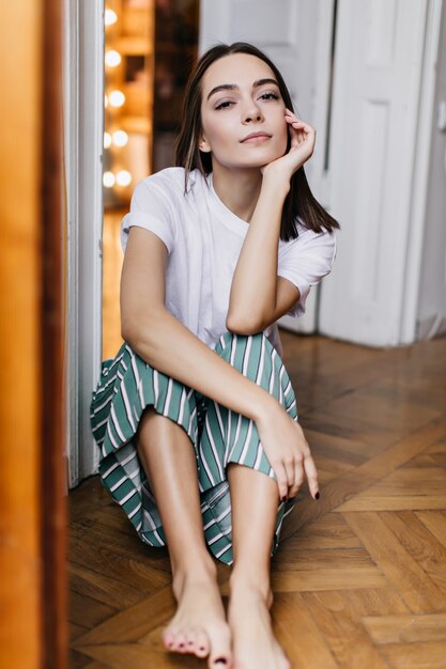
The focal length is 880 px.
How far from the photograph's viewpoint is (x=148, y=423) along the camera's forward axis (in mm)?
1474

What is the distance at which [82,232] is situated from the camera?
5.86 feet

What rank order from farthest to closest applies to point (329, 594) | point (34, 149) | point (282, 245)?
1. point (282, 245)
2. point (329, 594)
3. point (34, 149)

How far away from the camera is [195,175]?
1.77 m

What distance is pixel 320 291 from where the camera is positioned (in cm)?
342

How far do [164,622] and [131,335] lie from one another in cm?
47

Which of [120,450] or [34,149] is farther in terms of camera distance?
[120,450]

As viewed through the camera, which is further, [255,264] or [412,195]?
[412,195]

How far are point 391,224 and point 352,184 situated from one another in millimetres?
215

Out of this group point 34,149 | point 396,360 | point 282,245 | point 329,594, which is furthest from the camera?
point 396,360

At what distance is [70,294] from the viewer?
178 cm

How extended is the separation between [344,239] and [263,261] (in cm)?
181

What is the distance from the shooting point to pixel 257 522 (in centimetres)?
138

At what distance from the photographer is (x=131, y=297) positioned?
1.50m

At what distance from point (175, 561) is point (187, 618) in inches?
5.5

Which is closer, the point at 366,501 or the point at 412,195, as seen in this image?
the point at 366,501

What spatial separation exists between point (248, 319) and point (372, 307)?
6.10 feet

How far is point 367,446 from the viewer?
2246 millimetres

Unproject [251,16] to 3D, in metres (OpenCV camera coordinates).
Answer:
(0.11, -1.22, 3.37)

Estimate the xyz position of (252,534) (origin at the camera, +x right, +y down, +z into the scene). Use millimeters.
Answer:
(47, 312, 1367)

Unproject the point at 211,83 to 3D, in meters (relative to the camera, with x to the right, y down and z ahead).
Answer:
(-0.02, -0.48, 1.68)

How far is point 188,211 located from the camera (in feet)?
5.55

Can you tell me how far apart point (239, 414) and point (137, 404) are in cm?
17
